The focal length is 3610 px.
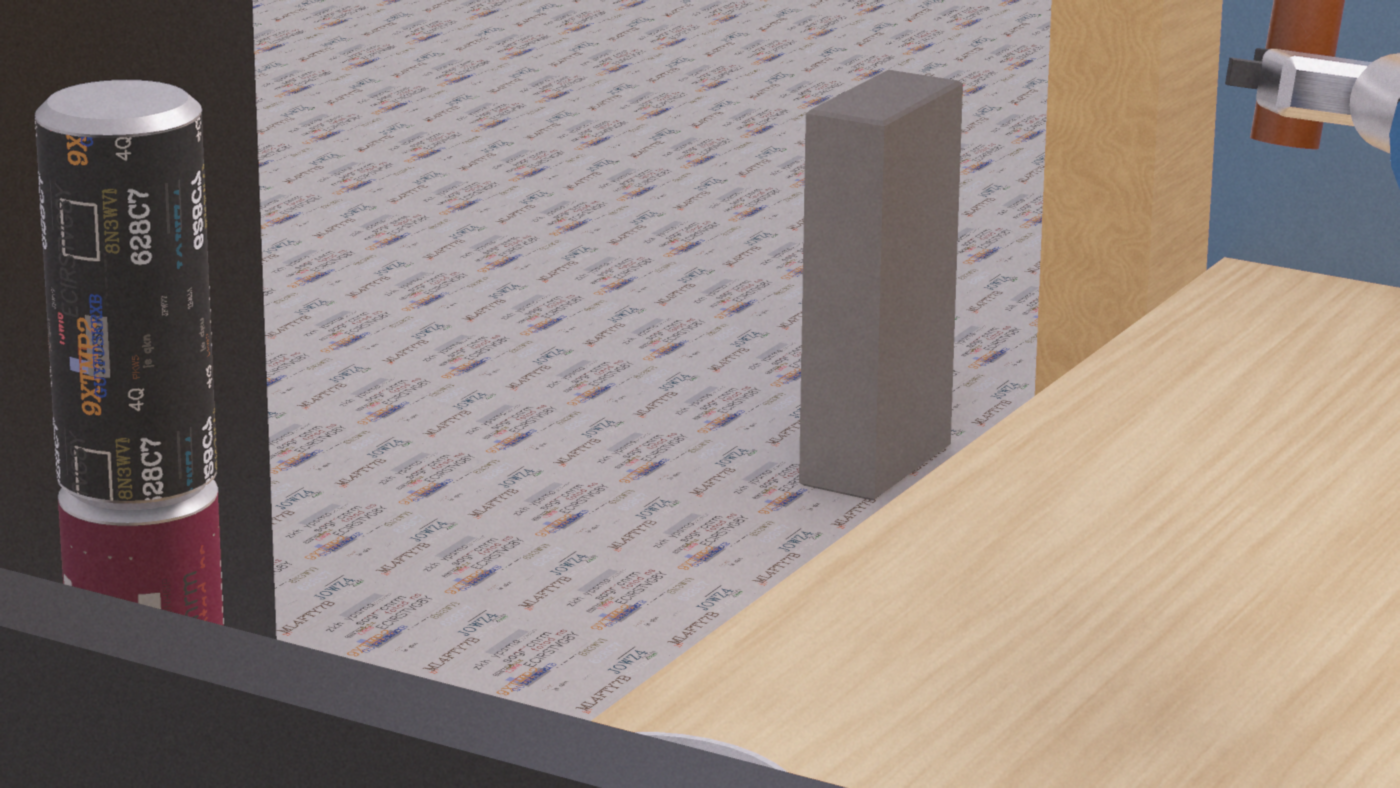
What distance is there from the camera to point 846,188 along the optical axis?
3.657 metres

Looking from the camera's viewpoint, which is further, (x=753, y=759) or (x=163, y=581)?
(x=753, y=759)

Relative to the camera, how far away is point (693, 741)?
1558 millimetres

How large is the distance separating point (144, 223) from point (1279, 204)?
4.144ft

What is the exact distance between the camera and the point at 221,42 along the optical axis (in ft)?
9.646

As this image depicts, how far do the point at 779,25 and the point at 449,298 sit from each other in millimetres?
1348

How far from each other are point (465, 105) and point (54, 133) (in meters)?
3.994

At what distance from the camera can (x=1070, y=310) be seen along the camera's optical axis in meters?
2.904

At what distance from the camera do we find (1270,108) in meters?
1.566

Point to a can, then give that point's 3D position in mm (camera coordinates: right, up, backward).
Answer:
(127, 293), at (-184, 32, -1160)

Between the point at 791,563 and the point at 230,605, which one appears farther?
the point at 791,563

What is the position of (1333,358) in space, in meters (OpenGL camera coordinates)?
(0.376, 0.021, -2.146)

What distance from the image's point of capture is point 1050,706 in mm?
1699

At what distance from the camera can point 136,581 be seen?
1.199 meters

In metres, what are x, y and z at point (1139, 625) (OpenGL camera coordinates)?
(0.217, -0.114, -1.786)

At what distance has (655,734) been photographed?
1561 mm

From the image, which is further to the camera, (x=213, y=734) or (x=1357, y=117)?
(x=1357, y=117)

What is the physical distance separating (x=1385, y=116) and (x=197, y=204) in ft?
1.829
